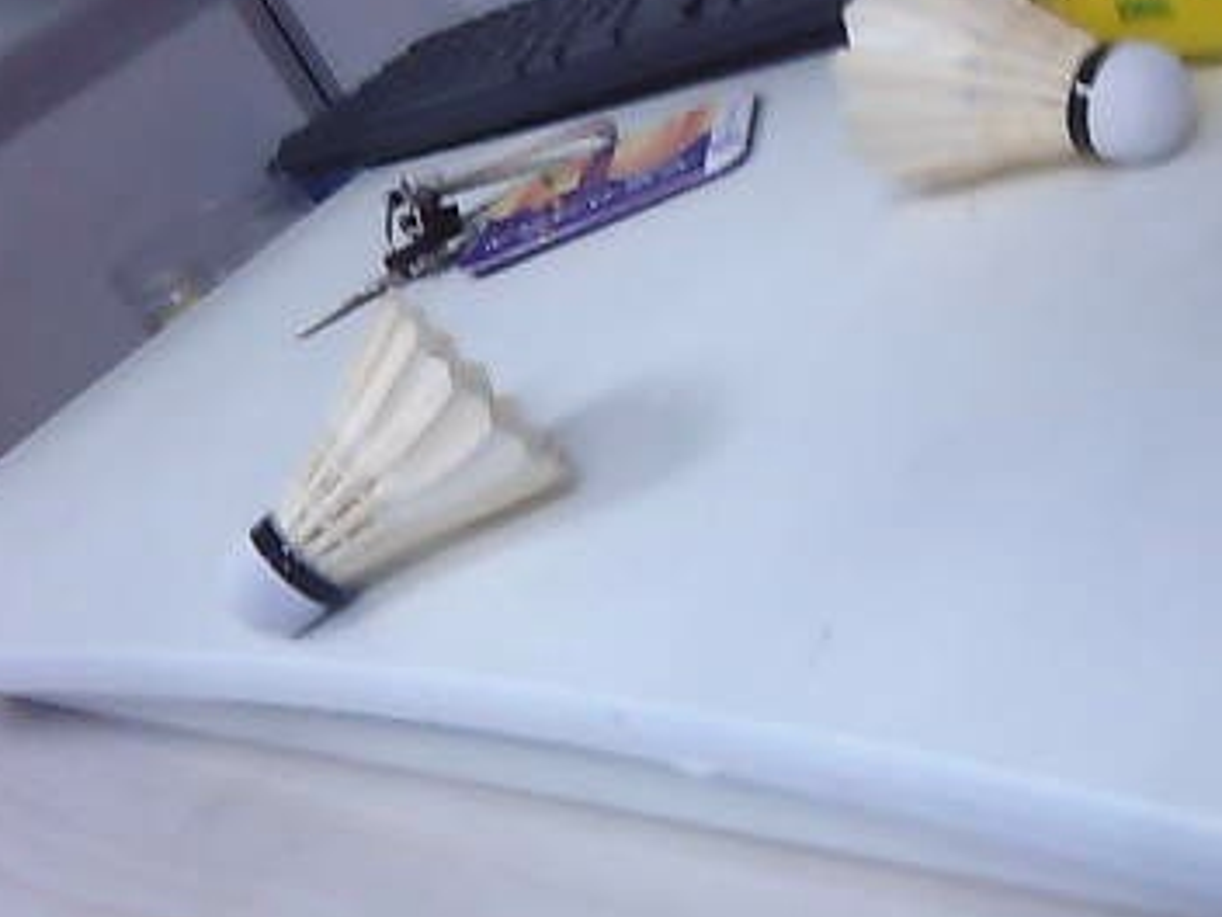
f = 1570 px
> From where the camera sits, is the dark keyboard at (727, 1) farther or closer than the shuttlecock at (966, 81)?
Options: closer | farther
farther
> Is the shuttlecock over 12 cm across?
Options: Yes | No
No
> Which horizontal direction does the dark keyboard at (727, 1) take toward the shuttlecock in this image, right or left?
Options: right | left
right
